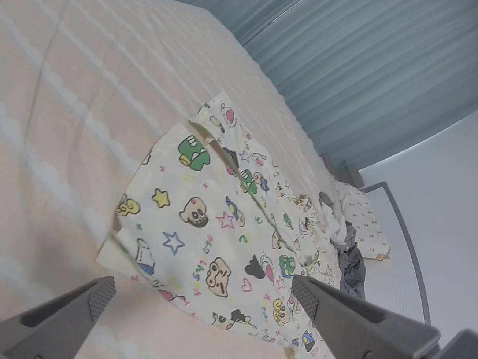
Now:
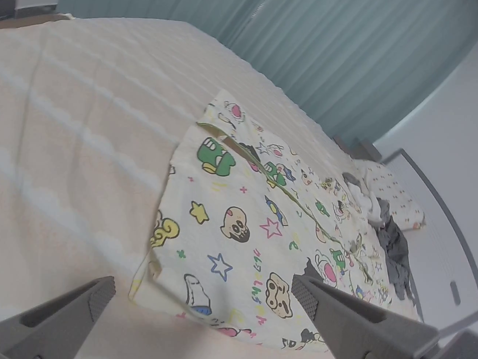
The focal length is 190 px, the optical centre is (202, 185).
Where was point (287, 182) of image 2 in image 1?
[259, 191]
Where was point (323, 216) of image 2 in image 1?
[287, 228]
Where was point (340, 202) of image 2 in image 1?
[307, 219]
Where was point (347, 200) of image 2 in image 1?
[315, 218]
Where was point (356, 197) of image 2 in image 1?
[326, 217]
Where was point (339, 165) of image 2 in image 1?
[318, 184]
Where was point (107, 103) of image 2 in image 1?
[112, 89]
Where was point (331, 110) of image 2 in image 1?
[327, 128]
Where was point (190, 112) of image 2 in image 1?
[186, 110]
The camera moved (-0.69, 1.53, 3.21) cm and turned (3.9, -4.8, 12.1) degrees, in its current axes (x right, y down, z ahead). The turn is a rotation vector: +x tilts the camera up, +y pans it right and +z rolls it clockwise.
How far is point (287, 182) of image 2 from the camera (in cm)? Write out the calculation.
In image 1: (259, 191)
Lens distortion: small
With the camera's turn undone = (259, 191) rotated by (-3.9, 4.8, -12.1) degrees = (278, 190)
Parallax in x = 278 − 287 = -9 px, too small to triangulate
Depth by eye ≈ 34.4 cm
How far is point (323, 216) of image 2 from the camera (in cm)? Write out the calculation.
In image 1: (287, 228)
Lens distortion: too large to triangulate
Depth by eye ≈ 35.6 cm
